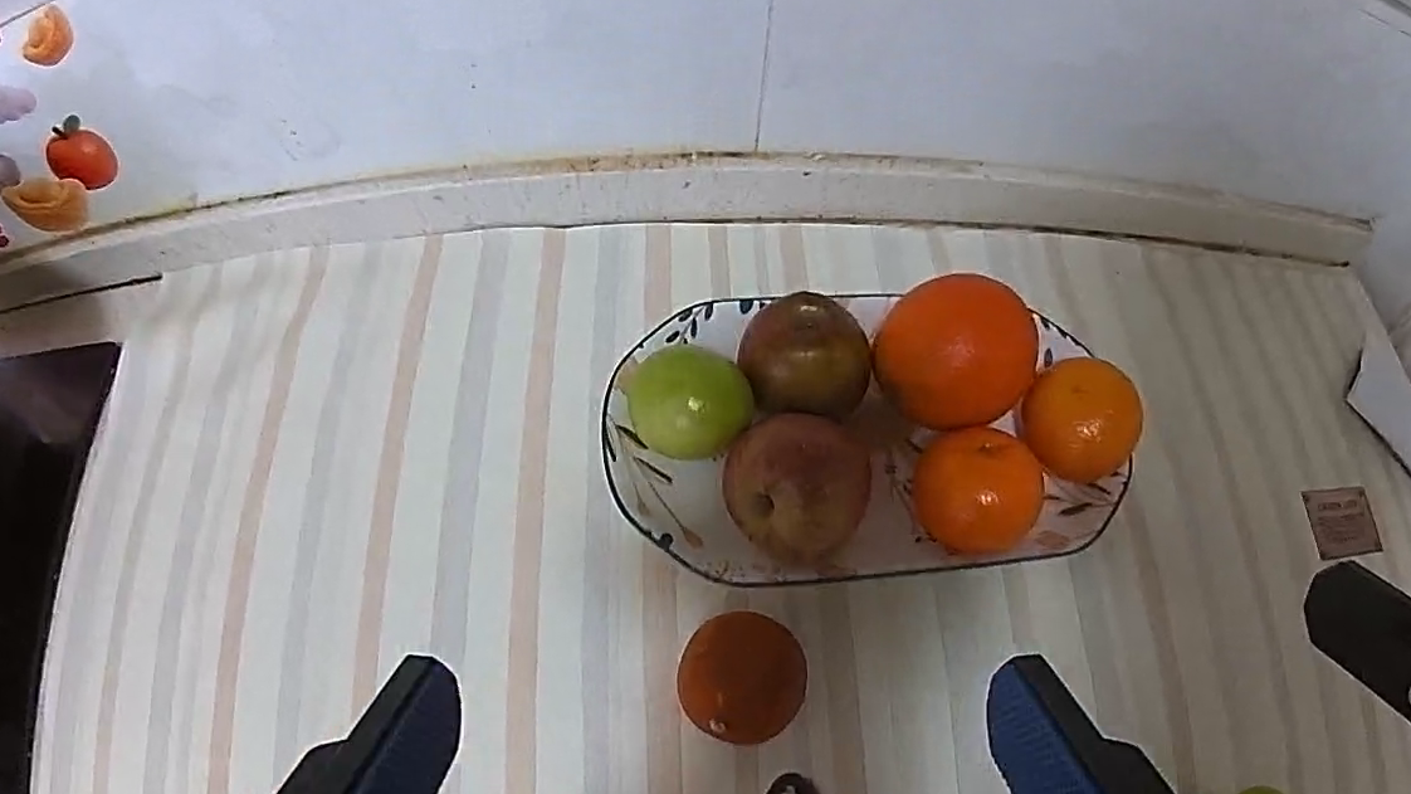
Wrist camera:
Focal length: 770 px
Suppose the large orange seen at (955, 349) leans over sideways onto the green apple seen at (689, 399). Which side of the large orange seen at (955, 349) should be propped, right or left, camera's view? left
Is the x-value of the large orange seen at (955, 349) larger than that of the green apple in the image? yes
Which half of the picture (right or left) would you mask so that the part of the striped cloth seen at (347, 462) disappears? left
